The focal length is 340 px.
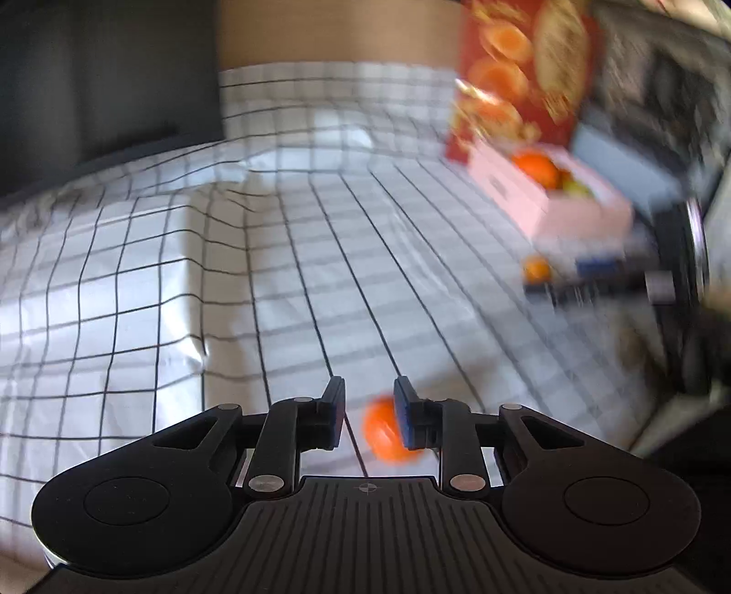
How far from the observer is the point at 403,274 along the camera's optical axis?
32.7 cm

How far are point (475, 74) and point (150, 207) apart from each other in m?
0.50

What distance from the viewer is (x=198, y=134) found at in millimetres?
329

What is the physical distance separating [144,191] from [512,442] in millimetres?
513

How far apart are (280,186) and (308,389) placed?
0.31m

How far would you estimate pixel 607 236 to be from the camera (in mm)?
411

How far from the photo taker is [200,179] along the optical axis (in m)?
0.41

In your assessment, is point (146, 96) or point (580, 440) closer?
point (580, 440)

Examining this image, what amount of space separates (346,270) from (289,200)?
15.5 cm

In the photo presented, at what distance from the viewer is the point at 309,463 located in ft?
0.64

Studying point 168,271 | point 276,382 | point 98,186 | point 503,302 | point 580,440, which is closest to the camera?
point 580,440

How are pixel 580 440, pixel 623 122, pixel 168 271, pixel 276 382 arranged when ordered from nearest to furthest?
pixel 580 440 → pixel 276 382 → pixel 168 271 → pixel 623 122

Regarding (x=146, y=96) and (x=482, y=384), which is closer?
(x=482, y=384)

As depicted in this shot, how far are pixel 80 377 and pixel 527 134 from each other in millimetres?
688

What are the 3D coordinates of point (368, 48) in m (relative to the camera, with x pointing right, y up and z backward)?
(0.003, 0.402, -0.434)

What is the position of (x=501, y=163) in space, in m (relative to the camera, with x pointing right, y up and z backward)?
(0.191, 0.193, -0.425)

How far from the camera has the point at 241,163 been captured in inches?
16.77

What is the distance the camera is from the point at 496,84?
1.445ft

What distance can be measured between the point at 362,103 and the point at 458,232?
287 millimetres

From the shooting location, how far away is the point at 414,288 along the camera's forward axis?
0.31 m

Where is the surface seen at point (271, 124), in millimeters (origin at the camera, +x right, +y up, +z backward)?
(-136, 254, -433)

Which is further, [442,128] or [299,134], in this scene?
[442,128]

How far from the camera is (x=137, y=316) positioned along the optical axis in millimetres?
247
